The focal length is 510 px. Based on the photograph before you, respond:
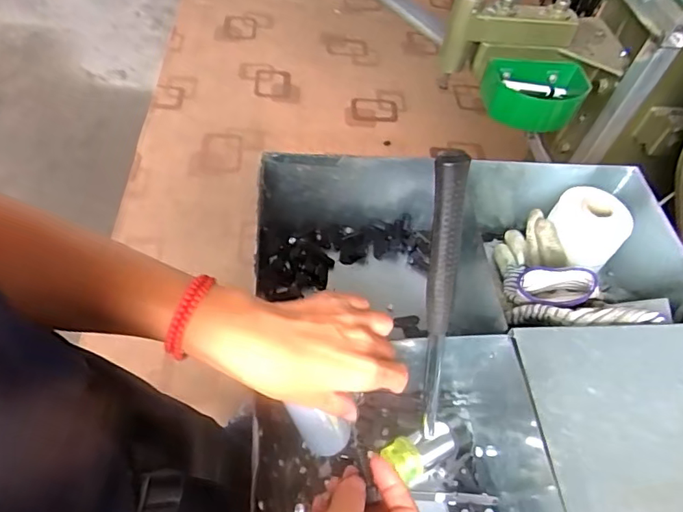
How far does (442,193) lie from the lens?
332mm

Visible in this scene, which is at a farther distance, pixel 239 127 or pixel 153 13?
pixel 153 13

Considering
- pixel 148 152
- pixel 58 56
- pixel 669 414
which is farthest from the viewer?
pixel 58 56

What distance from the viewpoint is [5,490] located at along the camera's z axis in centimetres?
16.9

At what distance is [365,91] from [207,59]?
2.061 feet

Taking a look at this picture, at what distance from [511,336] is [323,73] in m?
1.813

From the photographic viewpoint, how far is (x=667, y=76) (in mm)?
695

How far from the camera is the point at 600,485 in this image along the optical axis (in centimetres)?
33.5

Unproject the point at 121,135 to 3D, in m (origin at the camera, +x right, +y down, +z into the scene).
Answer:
(-0.764, -0.418, 1.780)

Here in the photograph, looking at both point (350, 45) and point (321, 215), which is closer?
point (321, 215)

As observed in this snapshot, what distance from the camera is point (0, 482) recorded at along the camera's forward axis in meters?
0.169

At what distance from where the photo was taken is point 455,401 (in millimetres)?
493

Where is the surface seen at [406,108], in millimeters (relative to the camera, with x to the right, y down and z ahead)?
(249, -564, 1961)

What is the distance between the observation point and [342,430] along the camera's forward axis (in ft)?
1.432

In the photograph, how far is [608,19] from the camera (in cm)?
74.5

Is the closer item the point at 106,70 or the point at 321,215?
the point at 321,215

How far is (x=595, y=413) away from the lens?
0.363m

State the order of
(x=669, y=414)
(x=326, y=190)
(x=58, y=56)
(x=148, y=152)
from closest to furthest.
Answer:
1. (x=669, y=414)
2. (x=326, y=190)
3. (x=148, y=152)
4. (x=58, y=56)

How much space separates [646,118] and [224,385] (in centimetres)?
69.6

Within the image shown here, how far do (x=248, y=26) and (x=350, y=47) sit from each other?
44.2cm

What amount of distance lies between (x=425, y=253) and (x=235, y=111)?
148.5 cm

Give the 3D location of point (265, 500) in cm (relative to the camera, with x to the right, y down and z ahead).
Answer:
(-6.0, 19.3, 40.6)

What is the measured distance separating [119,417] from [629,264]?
538 millimetres
